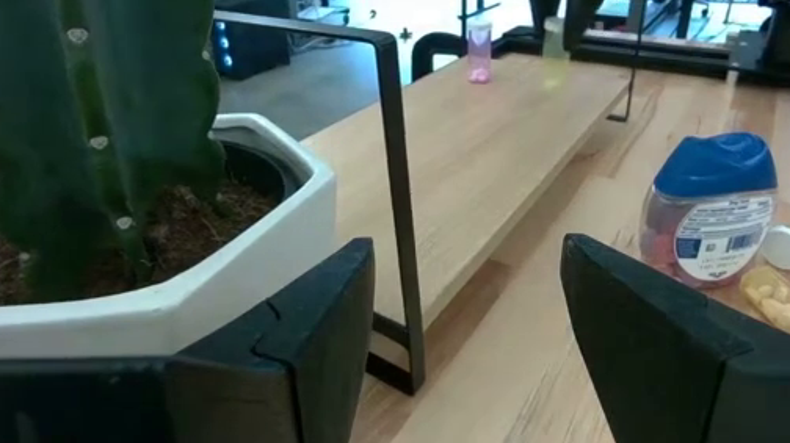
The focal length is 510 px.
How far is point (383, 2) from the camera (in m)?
4.22
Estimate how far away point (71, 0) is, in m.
0.11
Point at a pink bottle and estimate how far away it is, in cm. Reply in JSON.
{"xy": [480, 25], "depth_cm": 51.4}
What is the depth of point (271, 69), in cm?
343.0
